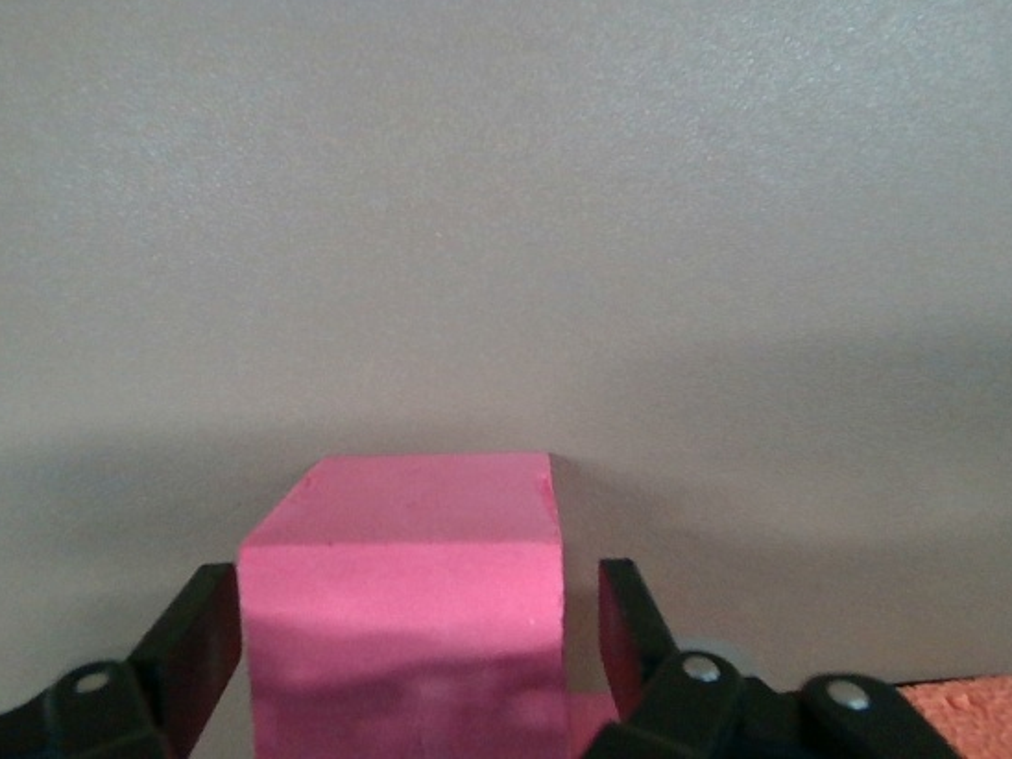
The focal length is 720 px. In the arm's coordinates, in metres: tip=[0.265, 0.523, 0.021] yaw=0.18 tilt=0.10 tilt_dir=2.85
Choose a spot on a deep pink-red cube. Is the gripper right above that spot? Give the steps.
Deep pink-red cube: at (405, 586)
Where the gripper would land: (420, 578)
Gap right in the picture: about 0.003 m
Gap up in the picture: about 0.014 m
Picture right, in the arm's axes = (cos(yaw), sin(yaw)) = (cos(0.18), sin(0.18)) = (0.984, 0.179)
Picture up, in the arm's axes = (-sin(yaw), cos(yaw)) = (-0.179, 0.984)
Move = gap right * picture right + gap up * picture up = 0.003 * (0.984, 0.179) + 0.014 * (-0.179, 0.984) = (0.000, 0.014) m
New position = tip + move = (0.265, 0.523) + (0.000, 0.014) = (0.265, 0.537) m
Distance to move = sqrt(0.000^2 + 0.014^2) = 0.014 m
Lined up (within 0.02 m)? 0.014 < 0.02, so yes
